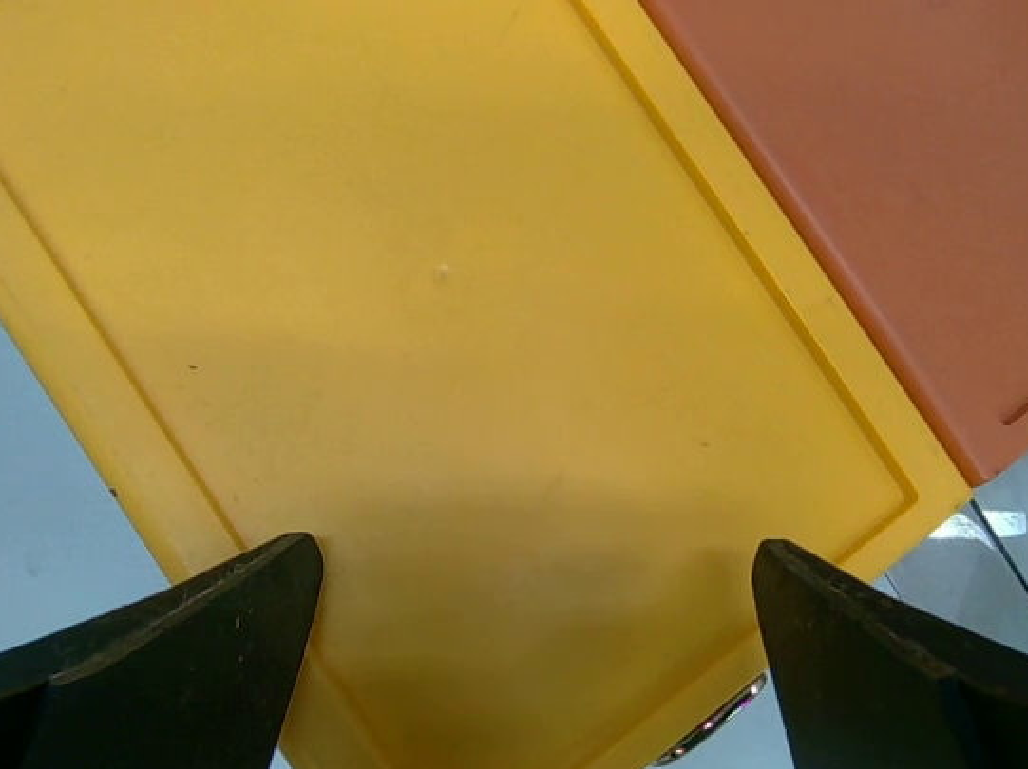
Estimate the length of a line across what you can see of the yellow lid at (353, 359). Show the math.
Real span ≈ 16.0 cm
Endpoints: (127, 510), (714, 120)
Span in the image = √((714 - 127)² + (510 - 120)²) = 705 px
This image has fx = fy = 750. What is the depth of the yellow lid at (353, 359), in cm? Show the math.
Distance = focal length × real span / span in the image = 750 × 16.0 / 705 = 17.0 cm
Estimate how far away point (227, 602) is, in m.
0.11
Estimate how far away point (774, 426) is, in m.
0.18
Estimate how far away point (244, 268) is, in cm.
15.9
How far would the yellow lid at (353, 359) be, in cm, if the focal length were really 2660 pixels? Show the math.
Distance = focal length × real span / span in the image = 2660 × 16.0 / 705 = 60.4 cm
